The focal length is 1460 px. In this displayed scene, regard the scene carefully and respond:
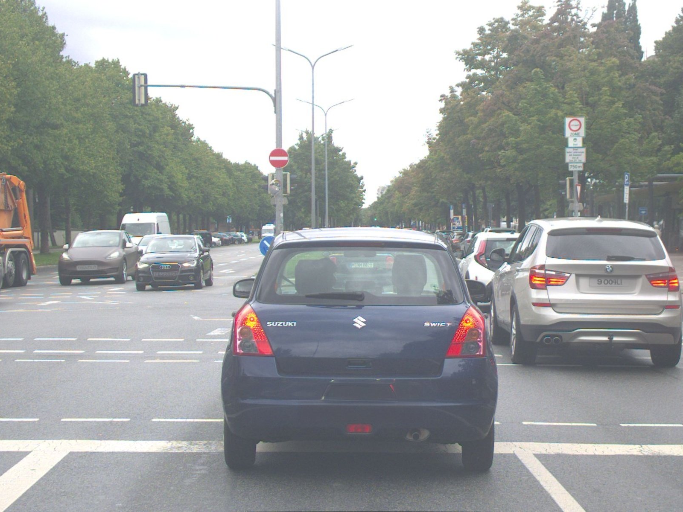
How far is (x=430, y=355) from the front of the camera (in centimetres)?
828

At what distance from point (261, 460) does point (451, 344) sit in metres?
1.39

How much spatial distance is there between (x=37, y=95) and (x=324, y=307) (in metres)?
55.8

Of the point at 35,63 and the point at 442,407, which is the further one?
the point at 35,63

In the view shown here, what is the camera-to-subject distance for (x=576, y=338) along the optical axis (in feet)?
50.0

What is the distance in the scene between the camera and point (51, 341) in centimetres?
1905

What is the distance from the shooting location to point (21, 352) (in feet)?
57.0

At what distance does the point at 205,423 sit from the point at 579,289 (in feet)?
17.8

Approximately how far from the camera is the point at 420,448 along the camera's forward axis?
27.4 ft

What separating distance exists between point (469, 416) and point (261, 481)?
1.32 meters

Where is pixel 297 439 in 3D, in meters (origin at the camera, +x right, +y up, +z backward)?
(-0.25, -1.02, -8.23)

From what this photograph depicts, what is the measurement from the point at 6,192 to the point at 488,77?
40.0 meters

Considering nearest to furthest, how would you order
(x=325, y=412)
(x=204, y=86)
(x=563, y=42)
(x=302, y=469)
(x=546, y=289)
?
(x=325, y=412) < (x=302, y=469) < (x=546, y=289) < (x=204, y=86) < (x=563, y=42)

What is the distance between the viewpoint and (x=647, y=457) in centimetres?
986

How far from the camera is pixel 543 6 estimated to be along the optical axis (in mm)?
70295

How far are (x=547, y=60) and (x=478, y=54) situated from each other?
1579cm

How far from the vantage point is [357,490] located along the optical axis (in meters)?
8.39

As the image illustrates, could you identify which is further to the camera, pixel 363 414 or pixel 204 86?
pixel 204 86

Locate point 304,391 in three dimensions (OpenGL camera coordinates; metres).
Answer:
(-0.21, -0.75, -8.21)

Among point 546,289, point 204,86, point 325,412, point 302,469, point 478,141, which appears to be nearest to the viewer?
point 325,412

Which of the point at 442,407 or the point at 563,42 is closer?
the point at 442,407

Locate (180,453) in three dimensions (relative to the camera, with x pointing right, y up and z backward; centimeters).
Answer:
(-107, -131, -973)

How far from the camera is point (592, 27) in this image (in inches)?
2387
